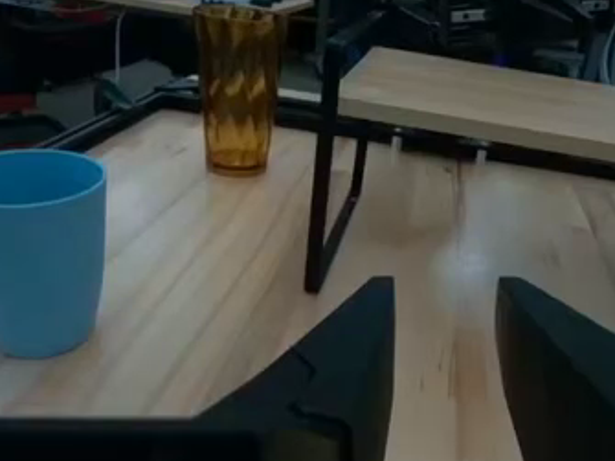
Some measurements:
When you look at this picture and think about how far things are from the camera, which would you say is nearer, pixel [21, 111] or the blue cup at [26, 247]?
It looks like the blue cup at [26, 247] is nearer.

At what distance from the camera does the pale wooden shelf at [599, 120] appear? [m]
About 0.388m from the camera.

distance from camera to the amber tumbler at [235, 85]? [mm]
Around 580mm.

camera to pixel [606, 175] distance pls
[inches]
The depth is 28.2in.

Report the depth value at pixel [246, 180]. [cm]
61.5cm or so.

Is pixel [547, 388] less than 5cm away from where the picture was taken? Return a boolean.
false

